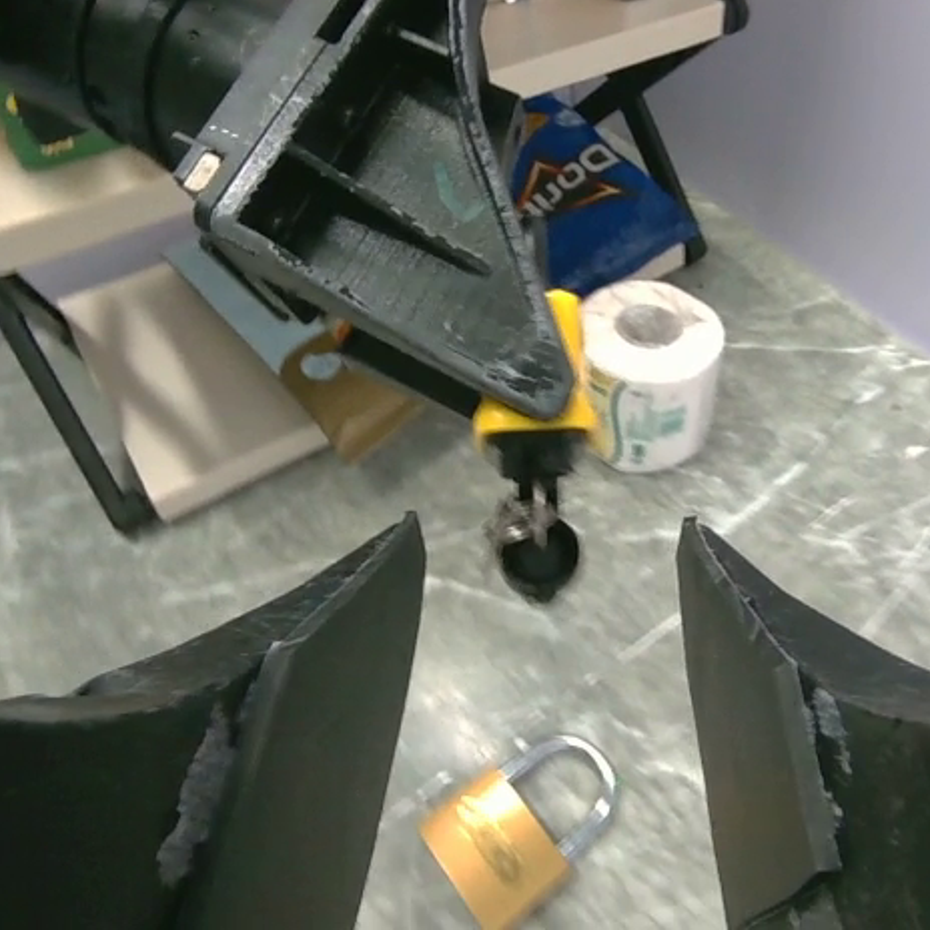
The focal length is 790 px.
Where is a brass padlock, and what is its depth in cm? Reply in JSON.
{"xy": [506, 864], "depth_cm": 38.9}
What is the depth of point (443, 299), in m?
0.176
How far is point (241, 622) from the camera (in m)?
0.096
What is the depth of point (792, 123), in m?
0.674
